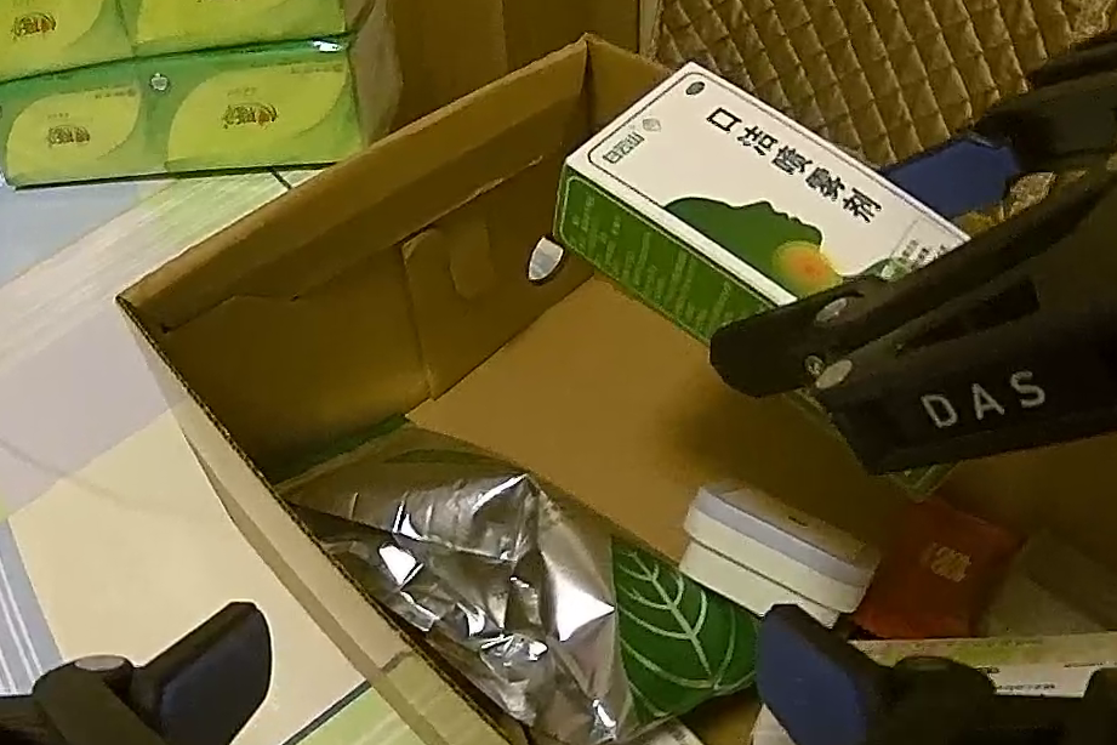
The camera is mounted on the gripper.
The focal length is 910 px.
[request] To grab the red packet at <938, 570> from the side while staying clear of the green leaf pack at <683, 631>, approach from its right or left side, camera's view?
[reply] right
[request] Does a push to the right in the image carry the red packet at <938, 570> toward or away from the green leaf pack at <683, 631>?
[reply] away from
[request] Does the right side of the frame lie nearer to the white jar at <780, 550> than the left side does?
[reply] yes
